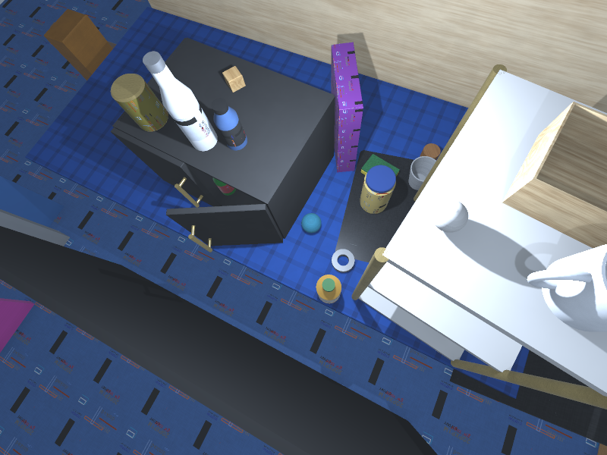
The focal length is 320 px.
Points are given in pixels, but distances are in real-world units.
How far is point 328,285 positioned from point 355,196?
32.5 centimetres

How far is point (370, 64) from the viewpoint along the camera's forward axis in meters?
1.060

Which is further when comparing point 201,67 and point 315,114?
point 201,67

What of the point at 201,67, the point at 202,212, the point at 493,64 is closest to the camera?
the point at 202,212

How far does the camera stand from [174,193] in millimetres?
998

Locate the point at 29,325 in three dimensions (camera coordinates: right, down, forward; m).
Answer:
(-1.463, 0.526, 1.699)

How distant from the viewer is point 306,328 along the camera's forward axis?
1.577 metres

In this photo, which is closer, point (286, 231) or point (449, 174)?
point (449, 174)

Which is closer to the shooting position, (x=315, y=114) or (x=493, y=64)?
(x=315, y=114)

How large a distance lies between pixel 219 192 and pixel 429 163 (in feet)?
2.044

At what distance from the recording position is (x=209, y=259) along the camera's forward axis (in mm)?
1732

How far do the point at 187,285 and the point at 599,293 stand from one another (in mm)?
1682

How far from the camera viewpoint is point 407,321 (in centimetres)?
80.7

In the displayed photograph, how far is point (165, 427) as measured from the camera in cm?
149.1

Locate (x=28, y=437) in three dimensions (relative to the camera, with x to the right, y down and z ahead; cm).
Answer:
(-132.1, 101.1, 152.6)

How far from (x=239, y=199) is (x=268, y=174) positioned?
0.971 feet

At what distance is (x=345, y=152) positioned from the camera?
87.0cm

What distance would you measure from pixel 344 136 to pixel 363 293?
0.408 metres

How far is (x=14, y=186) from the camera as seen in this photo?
161.5 cm

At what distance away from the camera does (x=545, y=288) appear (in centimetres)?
36.2

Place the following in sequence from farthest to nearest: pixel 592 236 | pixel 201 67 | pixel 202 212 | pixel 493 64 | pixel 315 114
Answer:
pixel 493 64 → pixel 201 67 → pixel 315 114 → pixel 202 212 → pixel 592 236

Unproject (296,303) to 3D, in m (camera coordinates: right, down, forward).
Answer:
(-0.037, 0.389, 1.619)

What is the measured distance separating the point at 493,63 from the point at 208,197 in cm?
86.5
